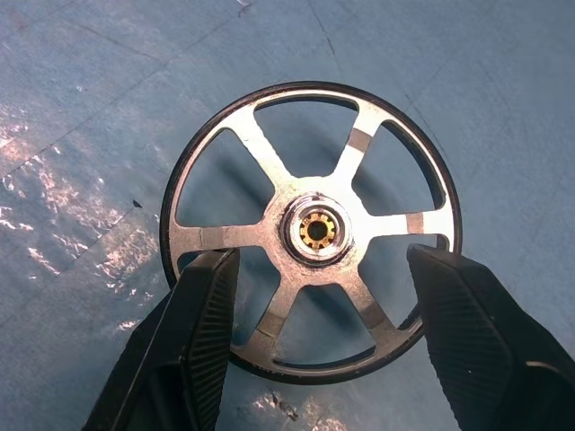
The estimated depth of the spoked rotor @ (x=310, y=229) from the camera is 10 centimetres.
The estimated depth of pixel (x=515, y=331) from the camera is 6 centimetres.
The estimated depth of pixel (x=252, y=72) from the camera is 15 centimetres.
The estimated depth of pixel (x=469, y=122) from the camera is 18 centimetres.
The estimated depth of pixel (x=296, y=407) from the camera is 12 centimetres.
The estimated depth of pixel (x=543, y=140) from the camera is 19 centimetres.
